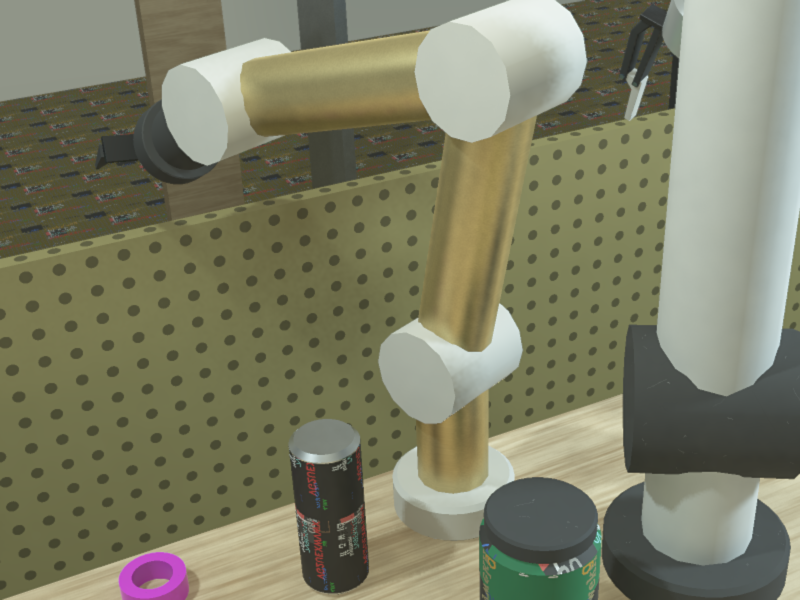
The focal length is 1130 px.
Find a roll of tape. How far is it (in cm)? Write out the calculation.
Location: (152, 571)
Edges: (119, 576), (186, 576)
Apparent size = 186 - 119 = 67 px
Physical size ≈ 5.3 cm
Distance = focal length * physical size / apparent size = 1130 * 5.3 / 67 = 89.4 cm
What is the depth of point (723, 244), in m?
0.71
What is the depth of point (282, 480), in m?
1.27
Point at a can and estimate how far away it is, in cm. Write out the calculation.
Location: (330, 505)
Edges: (295, 510), (364, 503)
Apparent size = sqrt((364 - 295)^2 + (510 - 503)^2) = 69 px
Physical size ≈ 5.1 cm
Distance = focal length * physical size / apparent size = 1130 * 5.1 / 69 = 83.5 cm
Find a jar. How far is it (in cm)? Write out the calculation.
Location: (539, 542)
Edges: (479, 538), (601, 538)
Apparent size = 601 - 479 = 122 px
Physical size ≈ 8.2 cm
Distance = focal length * physical size / apparent size = 1130 * 8.2 / 122 = 76.0 cm
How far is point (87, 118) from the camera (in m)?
4.61
